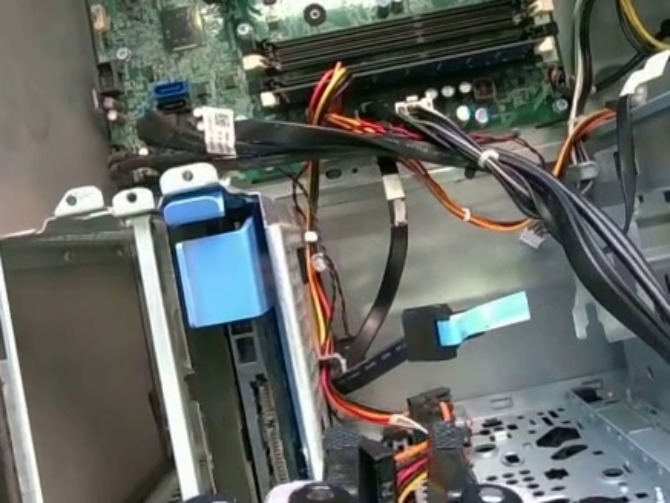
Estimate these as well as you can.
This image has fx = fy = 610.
* **depth order pixel (282, 266) vs pixel (141, 45) - farther:** Pixel (141, 45)
* **pixel (618, 493) range from camera:** 22.1 cm
* **viewer distance to pixel (293, 258):** 22.0 cm
* **measured depth of pixel (318, 255):** 26.1 cm
